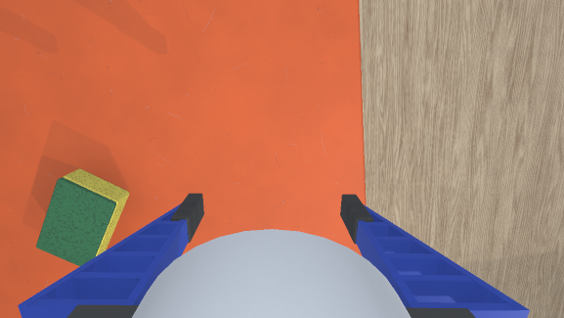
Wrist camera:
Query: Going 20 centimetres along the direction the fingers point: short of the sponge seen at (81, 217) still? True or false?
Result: False
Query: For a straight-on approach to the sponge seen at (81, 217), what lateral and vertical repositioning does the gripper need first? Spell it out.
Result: Left by nineteen centimetres; down by seven centimetres
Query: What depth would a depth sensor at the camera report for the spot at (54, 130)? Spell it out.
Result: Twenty-nine centimetres
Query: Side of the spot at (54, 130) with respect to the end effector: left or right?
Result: Left
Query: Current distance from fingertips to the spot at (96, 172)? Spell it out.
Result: Twenty-four centimetres
